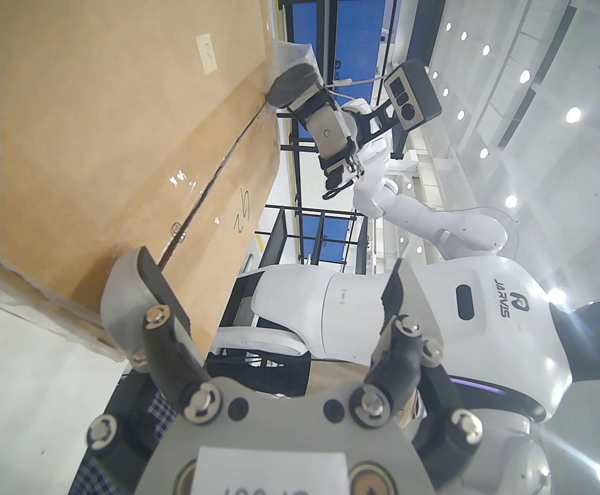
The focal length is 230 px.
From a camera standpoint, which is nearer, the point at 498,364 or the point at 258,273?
the point at 498,364

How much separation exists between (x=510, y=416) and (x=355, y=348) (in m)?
0.268

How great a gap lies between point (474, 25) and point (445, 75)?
1.014 m

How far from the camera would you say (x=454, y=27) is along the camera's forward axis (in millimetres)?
4046

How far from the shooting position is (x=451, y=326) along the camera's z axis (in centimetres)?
37.5

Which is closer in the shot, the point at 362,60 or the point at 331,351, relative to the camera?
the point at 331,351

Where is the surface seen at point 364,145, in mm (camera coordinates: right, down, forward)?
(119, -161, 338)

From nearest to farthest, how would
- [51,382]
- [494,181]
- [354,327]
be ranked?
[51,382], [354,327], [494,181]

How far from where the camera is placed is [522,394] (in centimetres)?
30.5

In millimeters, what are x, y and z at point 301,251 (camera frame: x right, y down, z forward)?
(266, 10, 4027)

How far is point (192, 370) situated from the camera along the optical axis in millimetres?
66

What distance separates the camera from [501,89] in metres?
3.483

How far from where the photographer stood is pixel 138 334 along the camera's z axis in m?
0.076

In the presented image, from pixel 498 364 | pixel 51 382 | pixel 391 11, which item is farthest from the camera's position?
pixel 391 11

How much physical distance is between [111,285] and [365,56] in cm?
298.8

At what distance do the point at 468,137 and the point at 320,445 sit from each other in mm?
5961

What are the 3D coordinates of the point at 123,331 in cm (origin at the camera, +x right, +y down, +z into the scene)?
(-5.6, 2.7, 7.5)

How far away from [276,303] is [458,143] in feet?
19.210

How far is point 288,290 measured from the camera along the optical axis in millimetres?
561

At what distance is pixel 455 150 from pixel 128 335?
240.92 inches

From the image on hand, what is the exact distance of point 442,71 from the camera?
4.655m

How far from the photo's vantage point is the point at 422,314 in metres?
0.088

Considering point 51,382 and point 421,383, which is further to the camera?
point 51,382
